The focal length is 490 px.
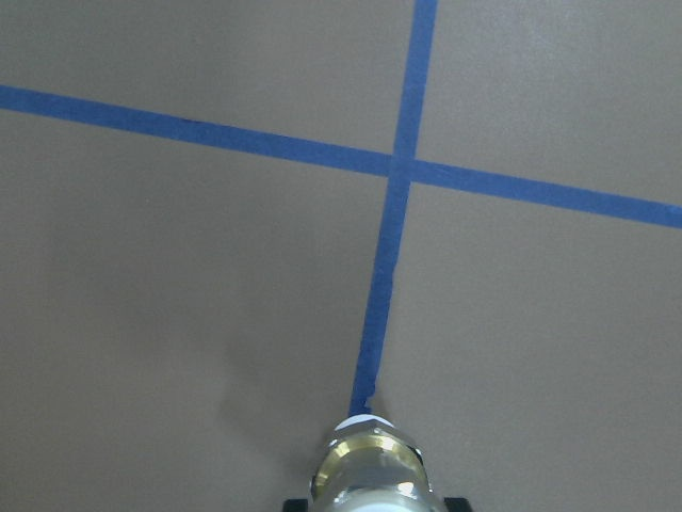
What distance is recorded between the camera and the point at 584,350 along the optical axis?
0.731 ft

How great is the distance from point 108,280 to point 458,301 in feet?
0.506

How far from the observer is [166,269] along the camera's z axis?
216mm

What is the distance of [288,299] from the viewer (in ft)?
0.714

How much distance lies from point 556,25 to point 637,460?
200 mm

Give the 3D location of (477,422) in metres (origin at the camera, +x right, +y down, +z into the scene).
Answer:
(0.061, 0.074, 0.221)

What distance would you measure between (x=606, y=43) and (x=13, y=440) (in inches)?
12.45

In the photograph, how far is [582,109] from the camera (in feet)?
0.728

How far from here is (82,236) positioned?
0.215 metres

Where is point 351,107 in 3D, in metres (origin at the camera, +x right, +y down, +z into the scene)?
(0.004, -0.066, 0.218)

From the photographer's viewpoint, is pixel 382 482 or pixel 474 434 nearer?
pixel 382 482

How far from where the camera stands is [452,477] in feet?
0.724

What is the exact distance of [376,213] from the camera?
0.718 feet

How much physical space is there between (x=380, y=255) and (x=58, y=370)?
5.88 inches

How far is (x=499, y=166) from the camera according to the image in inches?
8.69

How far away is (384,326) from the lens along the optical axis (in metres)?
0.219

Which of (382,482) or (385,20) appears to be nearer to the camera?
(382,482)

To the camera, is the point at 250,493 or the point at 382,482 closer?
the point at 382,482

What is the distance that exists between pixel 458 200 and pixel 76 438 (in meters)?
0.198

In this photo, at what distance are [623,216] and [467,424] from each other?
11.7cm

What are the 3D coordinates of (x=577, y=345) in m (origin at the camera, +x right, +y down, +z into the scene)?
(0.106, 0.039, 0.223)
